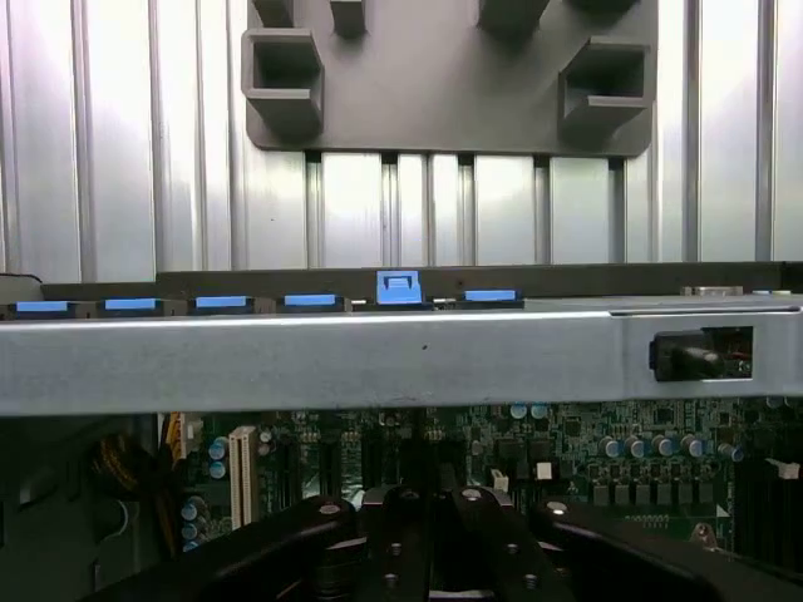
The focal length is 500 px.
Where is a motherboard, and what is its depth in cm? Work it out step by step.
Location: (656, 463)
Opposite edges: (183, 484), (737, 474)
Span in pixels = sqrt((737 - 183)**2 + (484 - 474)**2) = 554 px
True span ~ 27.5 cm
Depth = focal length * true span / span in pixels = 500 * 27.5 / 554 = 24.8 cm
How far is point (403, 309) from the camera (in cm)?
11.3
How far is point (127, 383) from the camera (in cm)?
9.0
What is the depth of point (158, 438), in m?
0.212
